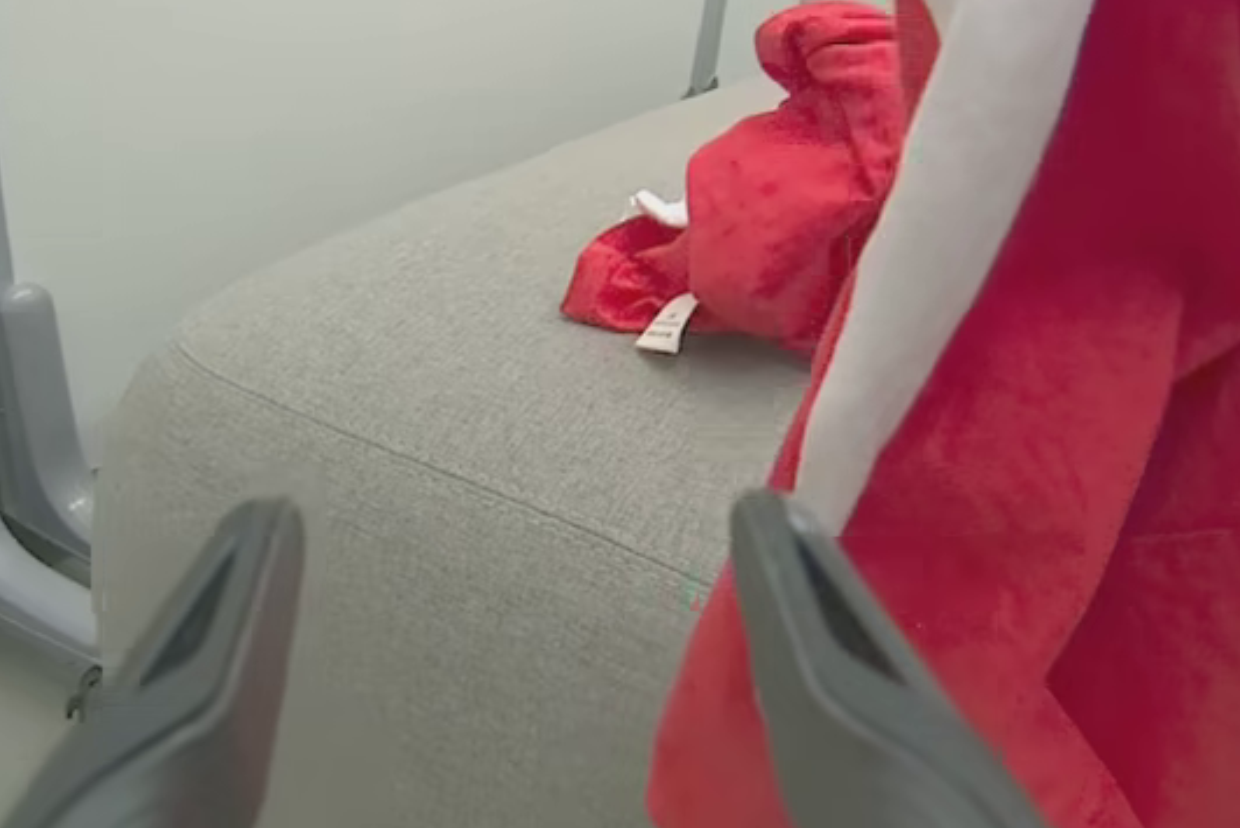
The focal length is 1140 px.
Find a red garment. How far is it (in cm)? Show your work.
Position in the image: (793, 169)
Edges: (699, 299), (836, 0)
Apparent span = sqrt((836 - 699)^2 + (299 - 0)^2) = 329 px
Actual span: about 12.0 cm
Depth = focal length * actual span / apparent span = 1140 * 12.0 / 329 = 41.6 cm
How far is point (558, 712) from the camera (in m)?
0.391
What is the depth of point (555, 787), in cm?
39.9
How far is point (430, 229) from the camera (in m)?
0.574
